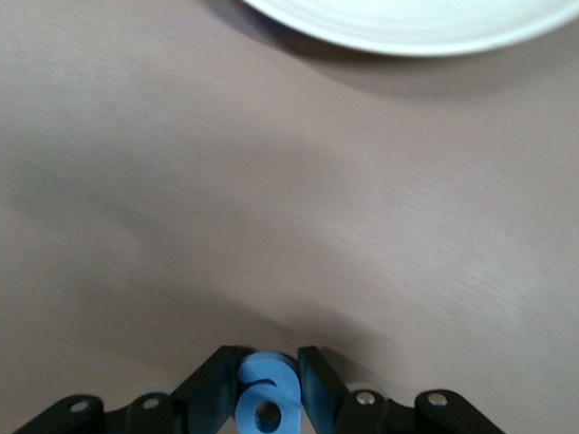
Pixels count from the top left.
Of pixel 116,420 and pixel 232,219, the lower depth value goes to pixel 116,420.
